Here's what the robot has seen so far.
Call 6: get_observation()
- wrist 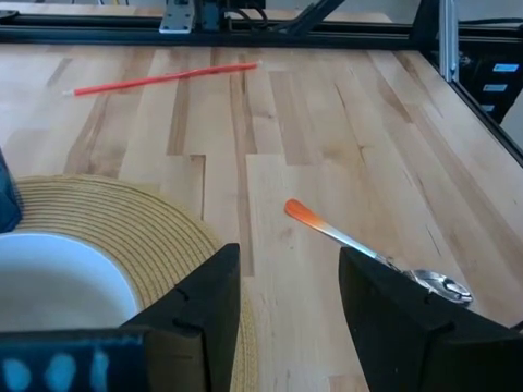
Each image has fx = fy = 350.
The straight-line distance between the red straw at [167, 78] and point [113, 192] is 226 millimeters.
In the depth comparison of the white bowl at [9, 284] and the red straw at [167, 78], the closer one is the white bowl.
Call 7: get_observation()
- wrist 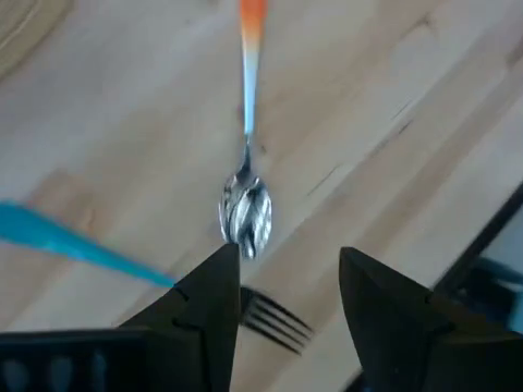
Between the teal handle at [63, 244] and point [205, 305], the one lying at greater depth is the teal handle at [63, 244].
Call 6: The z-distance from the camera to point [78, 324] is 247 millimeters.
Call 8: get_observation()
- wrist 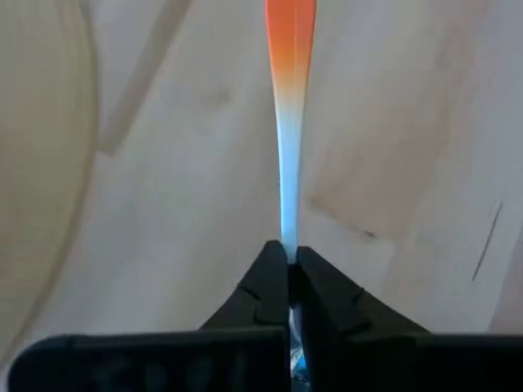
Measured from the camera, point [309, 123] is 167 millimeters away.
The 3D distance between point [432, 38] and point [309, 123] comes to 75 millimeters.
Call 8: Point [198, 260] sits 158 millimeters from the camera.
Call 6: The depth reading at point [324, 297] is 277 millimeters.
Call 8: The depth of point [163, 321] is 154 millimeters.
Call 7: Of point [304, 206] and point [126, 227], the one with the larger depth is point [304, 206].
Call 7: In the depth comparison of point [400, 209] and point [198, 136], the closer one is point [198, 136].
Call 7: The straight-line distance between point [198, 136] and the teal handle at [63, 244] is 98 millimeters.
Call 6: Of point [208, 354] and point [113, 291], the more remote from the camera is point [113, 291].
